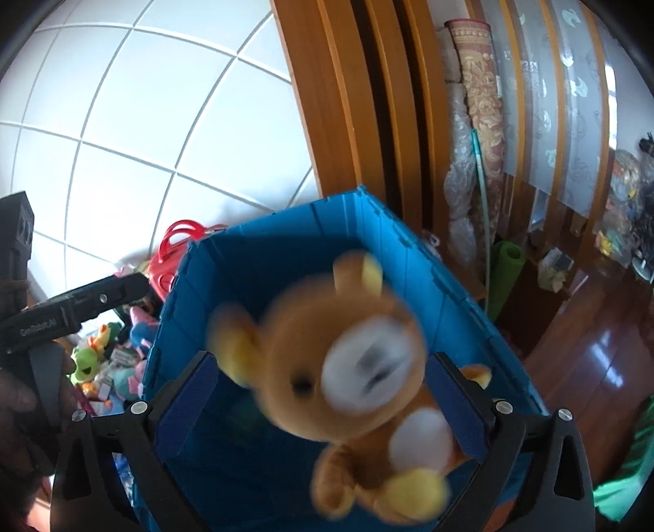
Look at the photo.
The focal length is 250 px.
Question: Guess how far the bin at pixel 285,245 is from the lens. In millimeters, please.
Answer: 568 millimeters

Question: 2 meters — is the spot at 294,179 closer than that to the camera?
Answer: yes

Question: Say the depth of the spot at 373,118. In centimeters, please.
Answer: 61.4 centimeters

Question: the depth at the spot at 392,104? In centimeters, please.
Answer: 60.3 centimeters

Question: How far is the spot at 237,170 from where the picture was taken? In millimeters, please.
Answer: 741 millimeters

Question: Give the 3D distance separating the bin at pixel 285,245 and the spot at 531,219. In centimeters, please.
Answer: 133.1 centimeters

